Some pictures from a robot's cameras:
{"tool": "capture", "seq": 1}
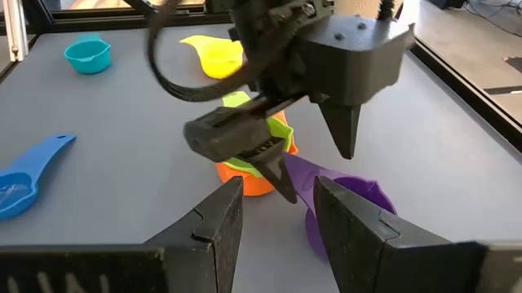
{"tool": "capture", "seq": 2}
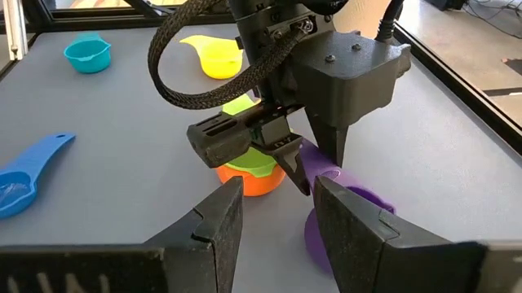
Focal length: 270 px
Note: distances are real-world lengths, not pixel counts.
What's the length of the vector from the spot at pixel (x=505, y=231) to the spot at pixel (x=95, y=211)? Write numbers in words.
Forty-one centimetres
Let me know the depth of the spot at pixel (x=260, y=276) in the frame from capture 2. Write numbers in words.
Twenty-three centimetres
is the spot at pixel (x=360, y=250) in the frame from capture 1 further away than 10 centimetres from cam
No
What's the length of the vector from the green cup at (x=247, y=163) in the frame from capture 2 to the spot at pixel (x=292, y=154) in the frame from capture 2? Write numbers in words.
Five centimetres
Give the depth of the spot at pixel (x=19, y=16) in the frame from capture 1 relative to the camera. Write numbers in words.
Forty-nine centimetres
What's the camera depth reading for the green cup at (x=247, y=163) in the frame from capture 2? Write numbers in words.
Twenty-four centimetres
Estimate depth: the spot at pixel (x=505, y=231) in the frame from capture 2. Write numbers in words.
Twenty-six centimetres
